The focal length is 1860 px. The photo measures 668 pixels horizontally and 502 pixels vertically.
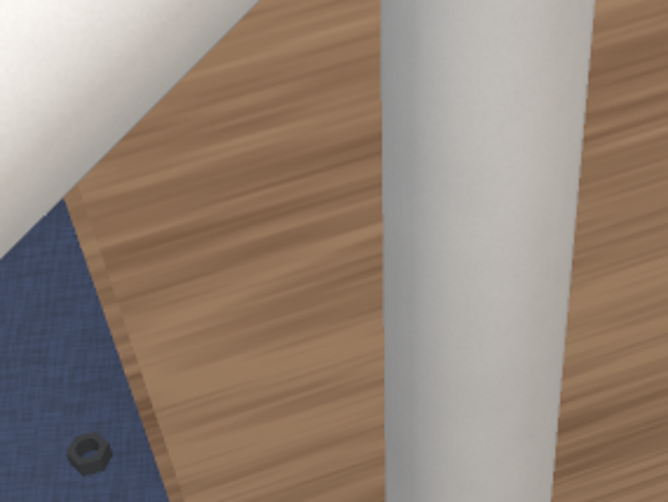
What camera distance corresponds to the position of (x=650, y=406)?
580 millimetres

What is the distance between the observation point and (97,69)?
0.785 feet

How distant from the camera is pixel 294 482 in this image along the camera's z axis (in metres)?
0.55

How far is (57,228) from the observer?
92.8cm
